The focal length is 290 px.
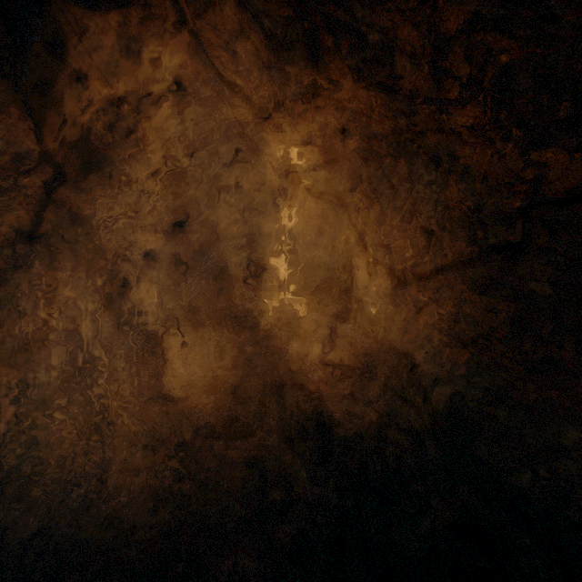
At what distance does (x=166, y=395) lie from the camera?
3359mm

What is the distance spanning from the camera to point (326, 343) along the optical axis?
3.39 m

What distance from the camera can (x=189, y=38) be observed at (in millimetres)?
3174

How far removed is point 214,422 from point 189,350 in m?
1.11

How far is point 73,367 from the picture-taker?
13.2 feet

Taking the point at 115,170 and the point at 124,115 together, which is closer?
the point at 124,115

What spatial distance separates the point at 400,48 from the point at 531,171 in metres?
1.24

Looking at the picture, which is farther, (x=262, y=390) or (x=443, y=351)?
(x=262, y=390)

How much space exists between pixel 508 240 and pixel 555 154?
617 mm

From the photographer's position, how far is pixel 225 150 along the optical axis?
4.64 m

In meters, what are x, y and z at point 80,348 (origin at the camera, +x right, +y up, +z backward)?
(-3.00, -0.82, -4.14)

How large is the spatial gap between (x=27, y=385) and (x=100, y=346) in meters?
0.89

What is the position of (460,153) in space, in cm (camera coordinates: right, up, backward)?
(136, 110, -233)

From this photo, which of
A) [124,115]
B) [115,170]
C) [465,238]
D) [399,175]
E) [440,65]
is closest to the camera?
[440,65]

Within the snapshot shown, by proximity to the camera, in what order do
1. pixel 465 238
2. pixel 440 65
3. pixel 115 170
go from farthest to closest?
pixel 115 170
pixel 465 238
pixel 440 65

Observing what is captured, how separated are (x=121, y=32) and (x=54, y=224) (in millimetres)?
2460

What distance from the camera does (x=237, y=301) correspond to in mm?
4176

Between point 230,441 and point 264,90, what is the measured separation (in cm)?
374

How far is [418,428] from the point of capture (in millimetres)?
2498

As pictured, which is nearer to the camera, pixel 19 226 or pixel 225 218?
pixel 19 226

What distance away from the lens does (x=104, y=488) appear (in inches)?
108

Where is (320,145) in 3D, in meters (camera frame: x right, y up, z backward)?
(0.34, 1.65, -3.31)

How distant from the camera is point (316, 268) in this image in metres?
4.41
